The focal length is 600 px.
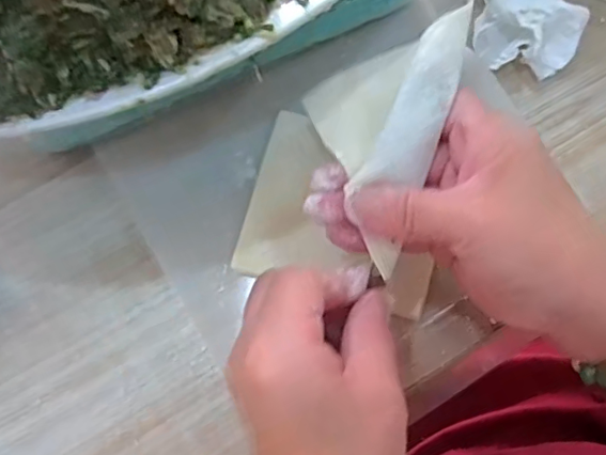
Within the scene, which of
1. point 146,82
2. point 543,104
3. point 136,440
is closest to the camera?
point 146,82

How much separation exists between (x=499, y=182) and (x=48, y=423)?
24.3cm

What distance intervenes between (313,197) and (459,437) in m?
0.312

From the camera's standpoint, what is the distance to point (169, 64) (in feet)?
0.793

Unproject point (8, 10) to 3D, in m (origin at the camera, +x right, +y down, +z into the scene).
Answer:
(-0.093, -0.069, 0.229)

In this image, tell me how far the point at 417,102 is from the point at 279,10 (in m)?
0.064

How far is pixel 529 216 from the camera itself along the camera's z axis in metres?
0.224

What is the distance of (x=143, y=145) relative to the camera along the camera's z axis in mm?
351

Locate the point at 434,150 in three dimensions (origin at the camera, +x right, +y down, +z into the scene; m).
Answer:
(0.060, -0.033, 0.264)

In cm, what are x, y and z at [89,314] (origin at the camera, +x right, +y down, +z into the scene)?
(-10.5, 4.7, 32.4)

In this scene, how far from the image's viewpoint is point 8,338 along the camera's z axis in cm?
32.5

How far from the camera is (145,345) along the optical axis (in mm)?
314

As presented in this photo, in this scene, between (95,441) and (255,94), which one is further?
(255,94)

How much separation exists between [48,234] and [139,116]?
7.8 cm

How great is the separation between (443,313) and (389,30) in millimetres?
169

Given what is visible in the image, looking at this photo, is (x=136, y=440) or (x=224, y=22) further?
(x=136, y=440)

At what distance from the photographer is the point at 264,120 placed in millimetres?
347

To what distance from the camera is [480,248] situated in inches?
9.01

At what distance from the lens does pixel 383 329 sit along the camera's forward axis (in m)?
0.242

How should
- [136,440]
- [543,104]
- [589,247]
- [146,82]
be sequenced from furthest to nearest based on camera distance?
[543,104], [136,440], [146,82], [589,247]

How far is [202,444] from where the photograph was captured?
291 millimetres

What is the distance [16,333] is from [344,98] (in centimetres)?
20.2
